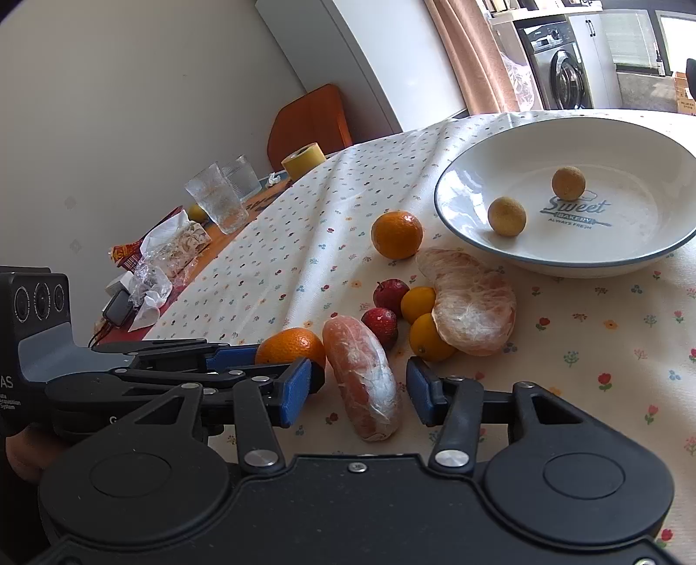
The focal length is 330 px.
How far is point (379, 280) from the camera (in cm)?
23.9
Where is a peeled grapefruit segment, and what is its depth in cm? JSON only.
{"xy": [366, 374], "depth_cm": 14.2}
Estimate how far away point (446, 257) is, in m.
0.191
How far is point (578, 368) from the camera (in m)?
0.119
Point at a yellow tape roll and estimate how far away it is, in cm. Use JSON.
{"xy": [303, 160], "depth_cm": 56.1}
